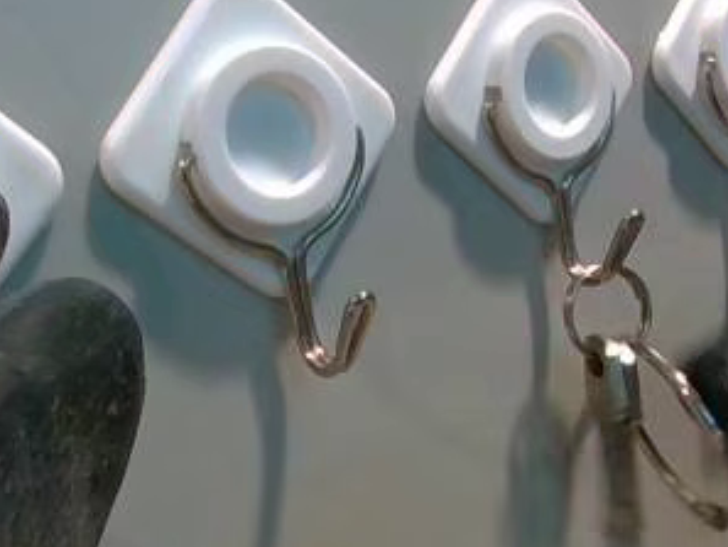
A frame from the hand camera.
Depth of the spot at (572,82) from the viewer in m? Answer in a sentence.
The spot at (572,82) lies at roughly 0.194 m from the camera.

Along the viewing direction, how far away is the spot at (131,266) in m? Answer in a sentence.
Looking through the camera, the spot at (131,266) is about 0.152 m away.

Given 0.04 m, is the spot at (96,425) nearer the camera than that?
Nope.

hey which is further back, the spot at (30,114) or the spot at (415,415)
Answer in a sentence.
Measured from the camera, the farther of the spot at (30,114) and the spot at (415,415) is the spot at (415,415).

Next: the spot at (528,334) or the spot at (128,332), which is closer to the camera? Answer in a sentence.
The nearer to the camera, of the spot at (528,334) and the spot at (128,332), is the spot at (128,332).

How much is the distance from the spot at (128,332) to the spot at (572,82) in m? Answer in a sentence.
Going straight from the spot at (128,332) to the spot at (572,82) covers 0.123 m.

How far apart are the spot at (528,334) and the spot at (415,415) in real space, point to point in m? Answer in a sentence.
A string stretched from the spot at (528,334) to the spot at (415,415) would measure 0.031 m.

